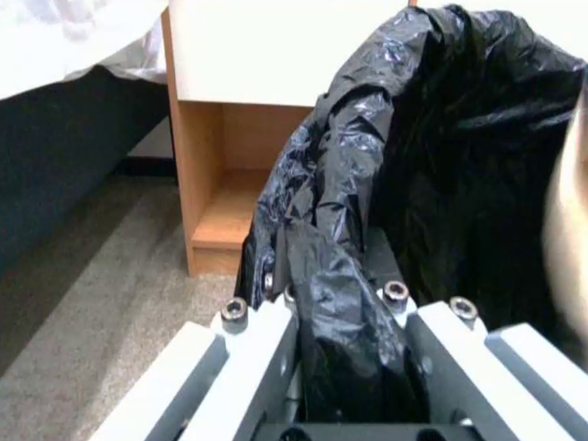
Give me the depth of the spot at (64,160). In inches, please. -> It's roughly 16.1 in from the lens.
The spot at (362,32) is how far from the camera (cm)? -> Its depth is about 46.9 cm.
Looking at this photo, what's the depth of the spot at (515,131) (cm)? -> 17.2 cm.
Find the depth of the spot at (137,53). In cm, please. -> Maybe 49.9 cm.
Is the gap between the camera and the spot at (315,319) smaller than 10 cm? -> Yes
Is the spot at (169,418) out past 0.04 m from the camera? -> Yes
